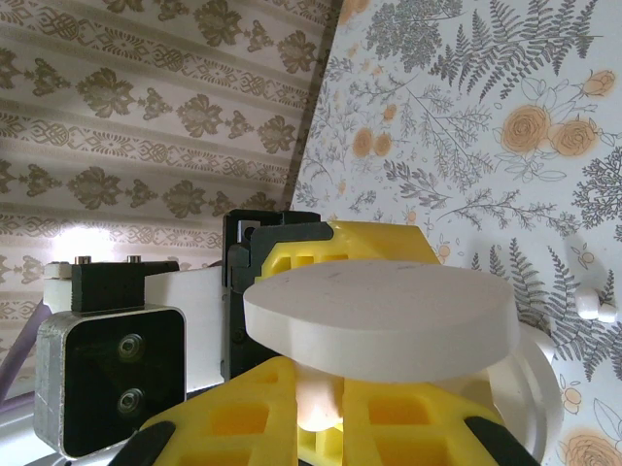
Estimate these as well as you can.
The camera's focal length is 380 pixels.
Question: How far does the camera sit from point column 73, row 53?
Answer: 19.8 inches

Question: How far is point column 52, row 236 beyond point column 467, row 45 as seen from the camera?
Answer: 7.9 inches

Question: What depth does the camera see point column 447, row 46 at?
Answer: 15.5 inches

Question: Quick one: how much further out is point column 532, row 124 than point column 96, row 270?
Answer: 7.2 inches

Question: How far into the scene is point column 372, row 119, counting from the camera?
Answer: 19.1 inches

